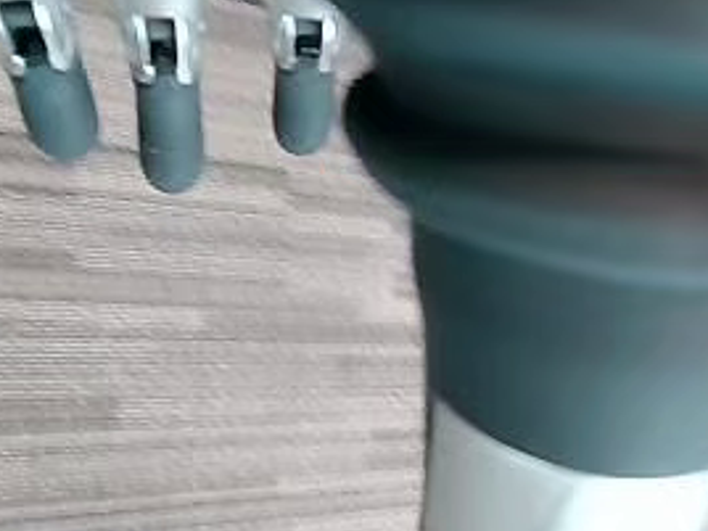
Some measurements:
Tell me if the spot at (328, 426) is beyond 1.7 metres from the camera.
no
